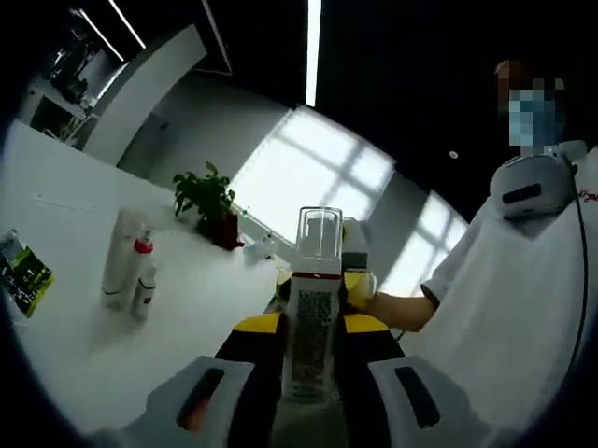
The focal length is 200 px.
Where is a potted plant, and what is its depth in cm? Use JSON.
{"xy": [206, 198], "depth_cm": 90.8}
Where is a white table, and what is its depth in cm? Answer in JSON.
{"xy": [187, 327], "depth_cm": 31.5}
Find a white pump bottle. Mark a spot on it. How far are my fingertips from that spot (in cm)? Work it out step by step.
Where the fingertips would meet: pixel (299, 299), depth ≈ 12.4 cm
White pump bottle: pixel (313, 317), depth ≈ 9.9 cm
Forward = object depth - fingertip depth = 9.9 - 12.4 = -2.5 cm
Right of the fingertips ≈ 0.8 cm
Down from the fingertips ≈ 0.1 cm
Distance = √(forward² + right² + down²) = √((-2.5)² + 0.8² + 0.1²) = 2.6 cm
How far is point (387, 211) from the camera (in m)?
2.52
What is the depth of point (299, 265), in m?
0.11
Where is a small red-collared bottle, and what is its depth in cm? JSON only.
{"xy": [142, 282], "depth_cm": 22.4}
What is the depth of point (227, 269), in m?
0.78
